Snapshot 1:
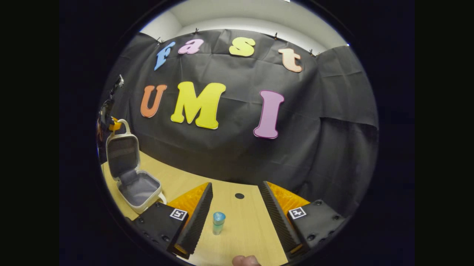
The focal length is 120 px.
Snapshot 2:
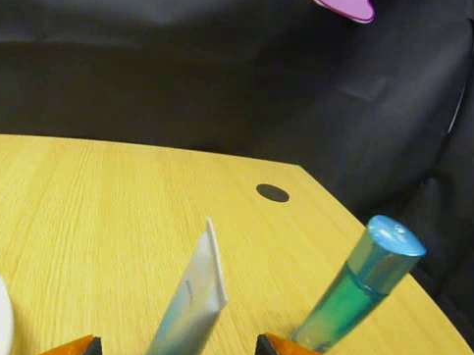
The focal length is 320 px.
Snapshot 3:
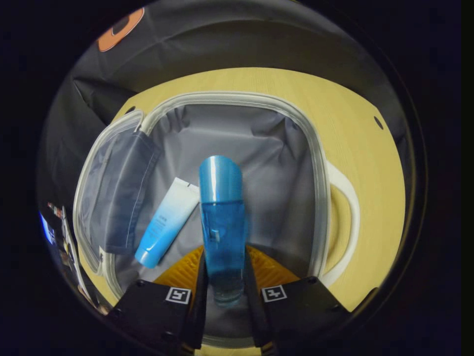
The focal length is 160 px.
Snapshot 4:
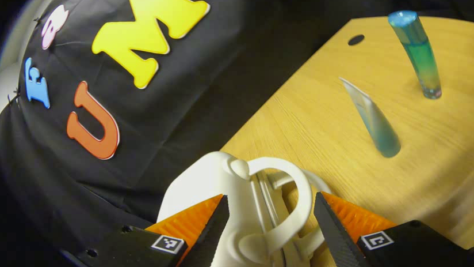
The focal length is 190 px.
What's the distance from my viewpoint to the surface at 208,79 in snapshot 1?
In camera coordinates, the surface at 208,79 in snapshot 1 has a depth of 0.680 metres.

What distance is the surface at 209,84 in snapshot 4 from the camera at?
The surface at 209,84 in snapshot 4 lies at roughly 0.491 metres from the camera.

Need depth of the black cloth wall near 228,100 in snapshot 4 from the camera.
The depth of the black cloth wall near 228,100 in snapshot 4 is 0.522 metres.

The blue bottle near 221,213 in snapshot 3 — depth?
The photo places the blue bottle near 221,213 in snapshot 3 at a depth of 0.107 metres.

